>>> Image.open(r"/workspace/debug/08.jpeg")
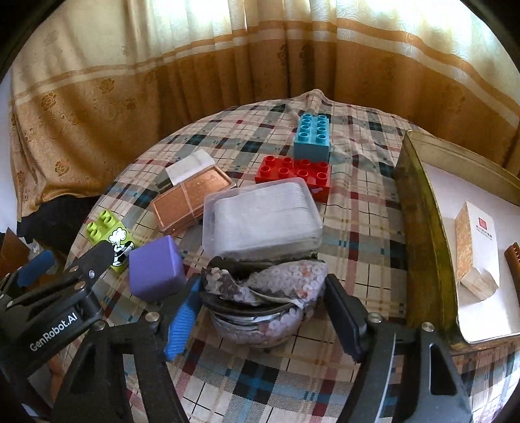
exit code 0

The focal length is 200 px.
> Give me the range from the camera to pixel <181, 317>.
7.5 cm
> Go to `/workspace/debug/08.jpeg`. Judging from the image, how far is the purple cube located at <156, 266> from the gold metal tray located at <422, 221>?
18.3 cm
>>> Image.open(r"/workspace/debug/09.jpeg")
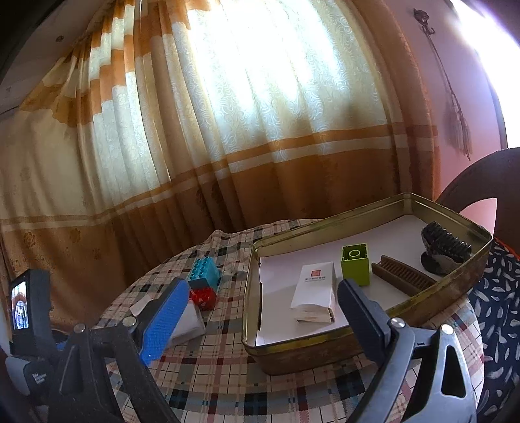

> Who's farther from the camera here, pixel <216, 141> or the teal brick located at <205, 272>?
Pixel <216, 141>
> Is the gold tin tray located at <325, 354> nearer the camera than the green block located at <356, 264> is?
Yes
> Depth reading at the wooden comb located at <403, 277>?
17.3 cm
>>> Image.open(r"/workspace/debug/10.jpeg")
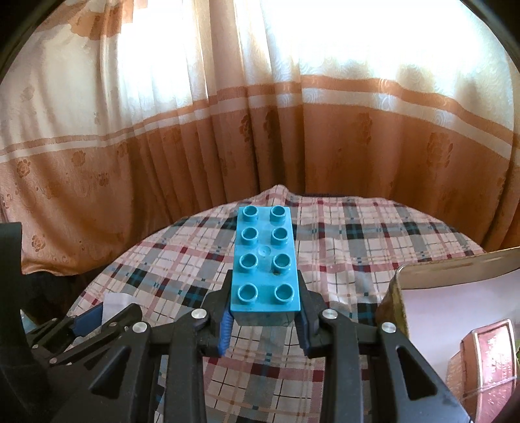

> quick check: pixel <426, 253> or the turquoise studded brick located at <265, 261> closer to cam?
The turquoise studded brick located at <265, 261>
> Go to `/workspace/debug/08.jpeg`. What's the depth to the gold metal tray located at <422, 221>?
10.3 cm
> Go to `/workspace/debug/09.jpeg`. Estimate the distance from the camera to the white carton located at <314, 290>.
19.8 cm
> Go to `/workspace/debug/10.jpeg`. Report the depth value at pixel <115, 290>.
17.7 cm
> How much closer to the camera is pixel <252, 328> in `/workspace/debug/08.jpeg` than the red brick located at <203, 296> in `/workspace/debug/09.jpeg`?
18.3 cm
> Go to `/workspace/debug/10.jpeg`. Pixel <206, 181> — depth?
72.4 cm
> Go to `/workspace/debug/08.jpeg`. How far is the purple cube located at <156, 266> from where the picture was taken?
11.9 cm
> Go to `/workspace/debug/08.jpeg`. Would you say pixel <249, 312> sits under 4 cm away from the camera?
No
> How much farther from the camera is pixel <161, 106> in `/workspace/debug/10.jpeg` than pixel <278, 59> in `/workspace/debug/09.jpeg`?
18.0 cm
